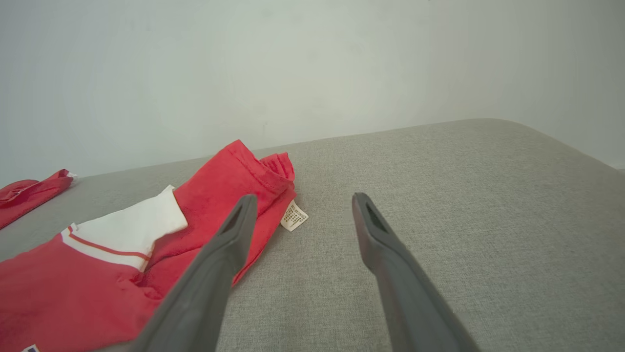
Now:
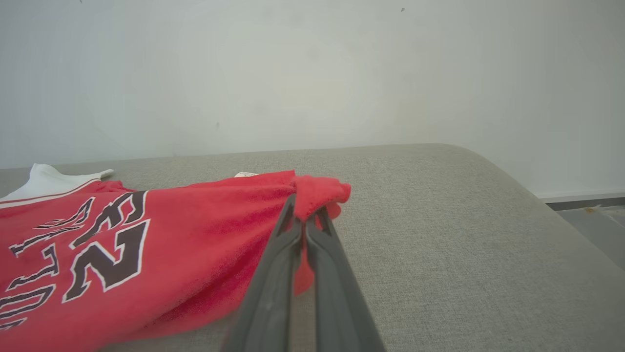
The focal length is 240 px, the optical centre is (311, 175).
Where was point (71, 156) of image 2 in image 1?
[140, 164]
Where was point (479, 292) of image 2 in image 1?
[537, 220]
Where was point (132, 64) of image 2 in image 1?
[193, 77]
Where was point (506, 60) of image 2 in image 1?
[536, 34]
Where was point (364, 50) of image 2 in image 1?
[395, 40]
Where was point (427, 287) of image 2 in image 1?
[487, 219]
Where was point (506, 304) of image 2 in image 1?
[564, 227]
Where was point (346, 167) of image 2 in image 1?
[392, 142]
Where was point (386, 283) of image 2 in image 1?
[449, 218]
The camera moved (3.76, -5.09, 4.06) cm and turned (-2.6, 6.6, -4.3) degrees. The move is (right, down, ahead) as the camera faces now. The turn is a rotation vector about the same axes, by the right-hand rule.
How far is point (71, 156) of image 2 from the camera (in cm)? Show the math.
Match in image 1: (140, 164)
Lens distortion: too large to triangulate
Depth ≈ 54.9 cm
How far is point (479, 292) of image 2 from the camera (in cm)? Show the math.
Match in image 1: (537, 220)
Lens distortion: too large to triangulate
Depth ≈ 19.1 cm
